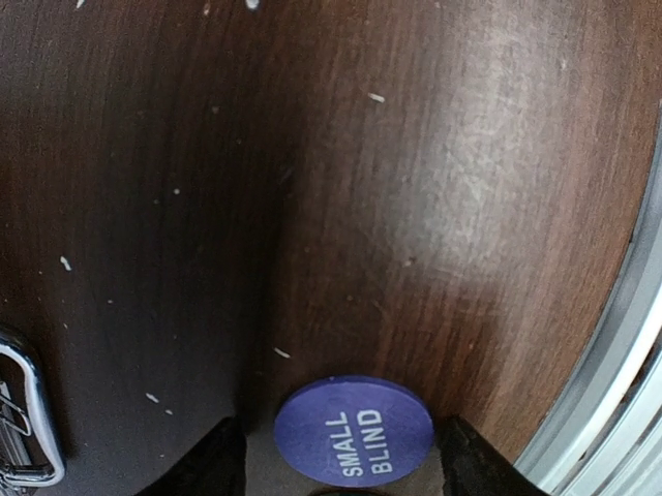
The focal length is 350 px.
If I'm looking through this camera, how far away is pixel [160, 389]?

About 94 millimeters from the camera.

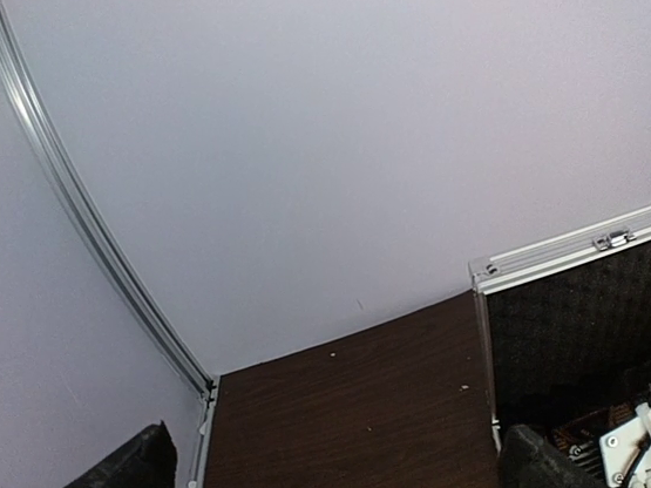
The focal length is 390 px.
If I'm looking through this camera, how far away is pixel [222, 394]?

About 590 millimeters from the camera.

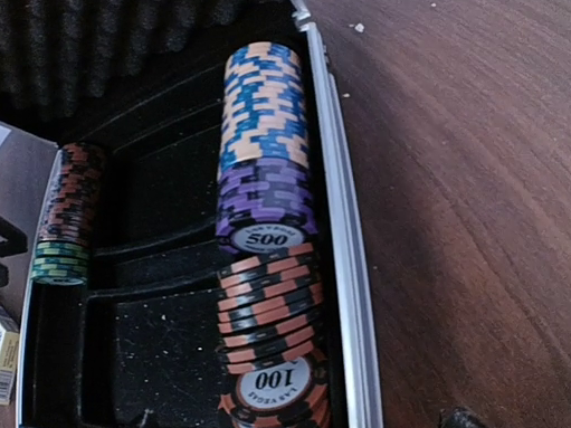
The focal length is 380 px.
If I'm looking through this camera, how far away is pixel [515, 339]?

About 112 millimeters from the camera.

